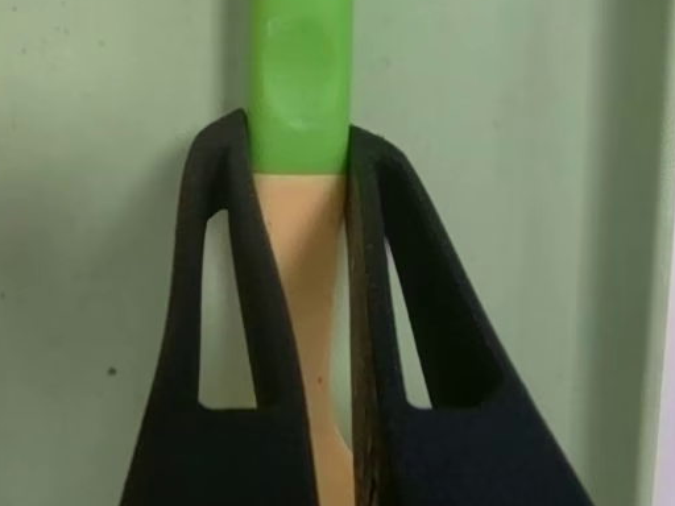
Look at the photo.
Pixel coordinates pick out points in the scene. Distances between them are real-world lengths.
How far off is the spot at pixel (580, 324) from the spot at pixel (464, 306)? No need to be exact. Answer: 6 cm.
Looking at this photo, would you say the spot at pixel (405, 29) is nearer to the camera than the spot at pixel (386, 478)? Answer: No.
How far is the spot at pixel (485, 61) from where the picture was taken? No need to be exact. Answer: 13 cm.
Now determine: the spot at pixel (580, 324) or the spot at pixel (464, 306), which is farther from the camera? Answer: The spot at pixel (580, 324).
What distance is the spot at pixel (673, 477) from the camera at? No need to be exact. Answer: 16 cm.
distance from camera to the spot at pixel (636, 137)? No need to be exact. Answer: 14 cm.
